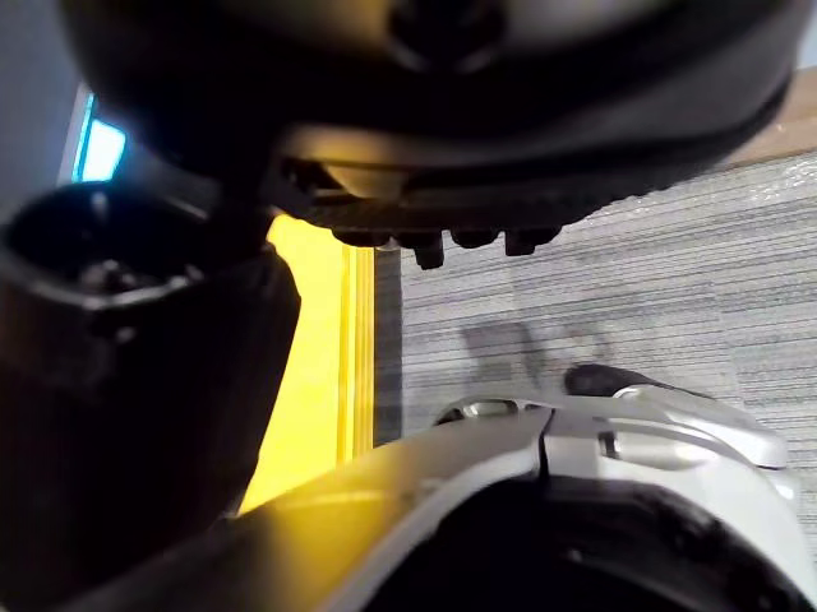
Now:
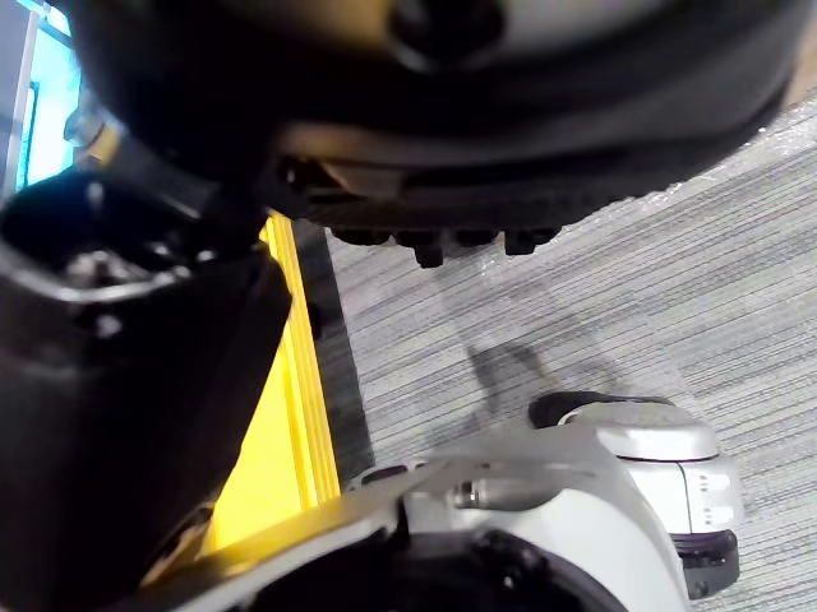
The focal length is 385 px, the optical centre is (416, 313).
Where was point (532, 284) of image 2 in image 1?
[607, 252]
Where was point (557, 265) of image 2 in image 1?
[640, 237]
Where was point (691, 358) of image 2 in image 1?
[753, 366]
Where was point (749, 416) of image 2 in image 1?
[795, 436]
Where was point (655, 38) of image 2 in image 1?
on the gripper
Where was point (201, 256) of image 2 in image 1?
on the gripper
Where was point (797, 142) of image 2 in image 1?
out of view
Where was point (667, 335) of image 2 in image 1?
[736, 337]
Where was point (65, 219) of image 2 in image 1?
on the gripper
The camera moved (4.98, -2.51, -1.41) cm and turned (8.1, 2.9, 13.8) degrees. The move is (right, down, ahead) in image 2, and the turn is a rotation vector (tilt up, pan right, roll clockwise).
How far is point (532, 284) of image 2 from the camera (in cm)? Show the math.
Match in image 1: (607, 252)
Lens distortion: small
With the camera's turn undone = (607, 252) rotated by (-8.1, -2.9, -13.8) degrees = (567, 268)
Shift in x = 567 − 532 = 35 px
Pixels from centre = 567 − 416 = 151 px
Depth = (focal length × move right − pixels from centre × move ahead) / shift = (385 × 4.98 − 151 × (-1.41)) / 35 = (1917.3 − (-212.91)) / 35 = 2130.21 / 35 = 60.9 cm
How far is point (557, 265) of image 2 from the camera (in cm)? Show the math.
Match in image 1: (640, 237)
Lens distortion: small
With the camera's turn undone = (640, 237) rotated by (-8.1, -2.9, -13.8) degrees = (593, 247)
Shift in x = 593 − 557 = 36 px
Pixels from centre = 593 − 416 = 177 px
Depth = (focal length × move right − pixels from centre × move ahead) / shift = (385 × 4.98 − 177 × (-1.41)) / 36 = (1917.3 − (-249.57)) / 36 = 2166.87 / 36 = 60.2 cm
